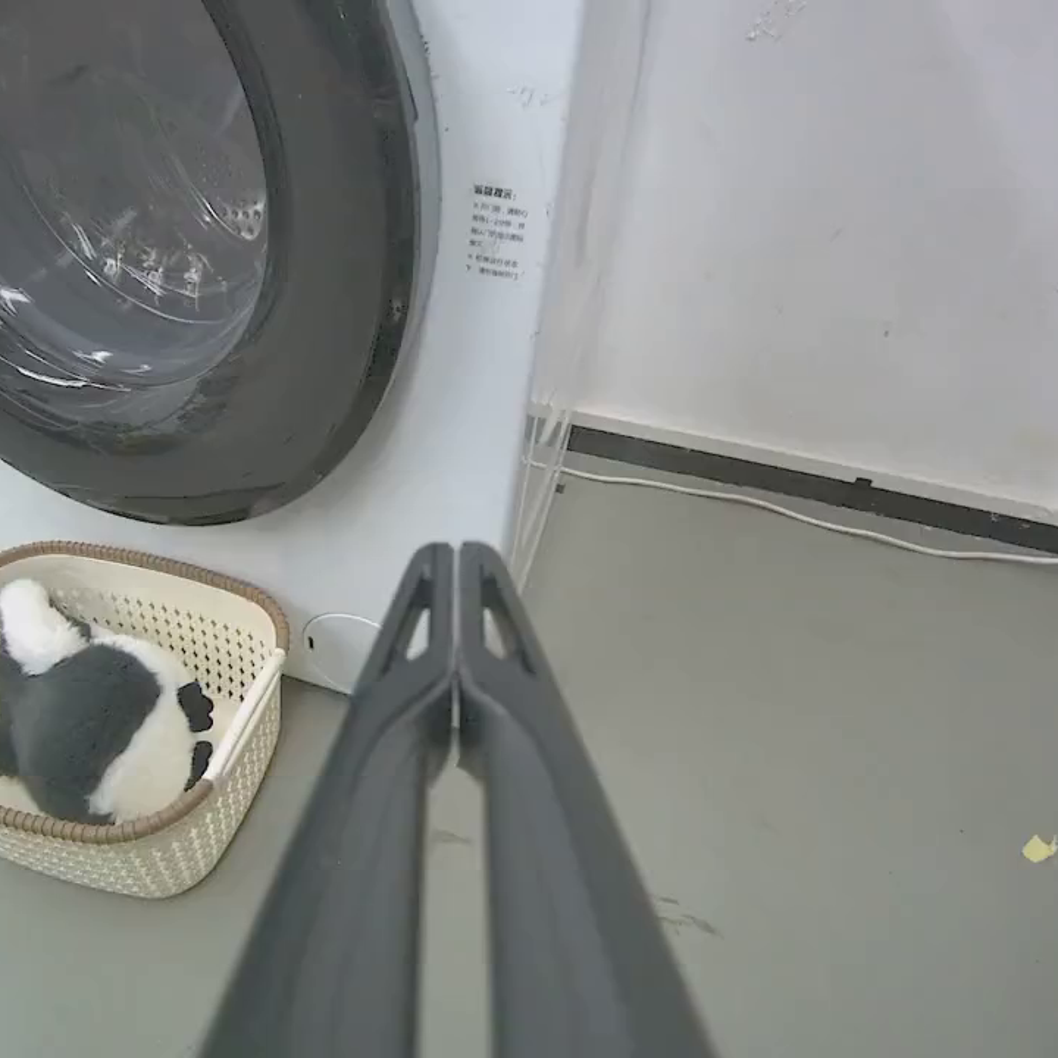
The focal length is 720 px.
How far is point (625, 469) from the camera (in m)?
1.028
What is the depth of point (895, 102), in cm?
70.5
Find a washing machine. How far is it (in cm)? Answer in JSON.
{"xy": [197, 229], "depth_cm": 48.2}
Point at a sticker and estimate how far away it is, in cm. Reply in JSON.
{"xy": [497, 218], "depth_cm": 37.4}
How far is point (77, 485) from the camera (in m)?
0.543
